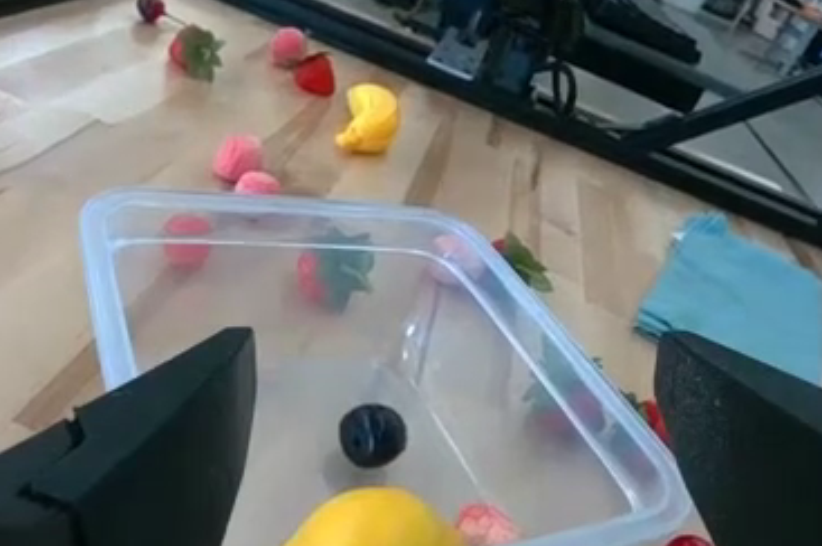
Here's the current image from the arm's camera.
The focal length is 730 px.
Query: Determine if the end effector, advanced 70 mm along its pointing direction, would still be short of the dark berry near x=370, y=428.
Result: yes
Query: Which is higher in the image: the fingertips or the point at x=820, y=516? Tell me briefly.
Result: In the image, the fingertips appear higher than the point at x=820, y=516.
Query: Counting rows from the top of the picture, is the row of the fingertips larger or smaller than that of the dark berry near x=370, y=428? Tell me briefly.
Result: The row number is smaller for the fingertips.
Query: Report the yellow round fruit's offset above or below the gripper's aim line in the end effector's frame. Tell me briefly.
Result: Around 95 mm down, I think.
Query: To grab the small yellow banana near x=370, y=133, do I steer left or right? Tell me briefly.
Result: I'm going with left.
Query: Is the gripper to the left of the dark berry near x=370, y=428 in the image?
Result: no
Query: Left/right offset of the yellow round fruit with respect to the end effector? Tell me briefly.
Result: That's 16 mm left.
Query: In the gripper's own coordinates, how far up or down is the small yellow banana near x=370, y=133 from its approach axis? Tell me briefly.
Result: You'd move 59 mm down.
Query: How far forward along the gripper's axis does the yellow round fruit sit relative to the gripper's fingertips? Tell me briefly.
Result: 69 mm or so.
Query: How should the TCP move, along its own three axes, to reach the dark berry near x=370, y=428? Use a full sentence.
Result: Move the gripper 20 mm left, 116 mm down and 148 mm forward.
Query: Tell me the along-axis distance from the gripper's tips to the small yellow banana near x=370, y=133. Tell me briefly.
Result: Estimated 437 mm.
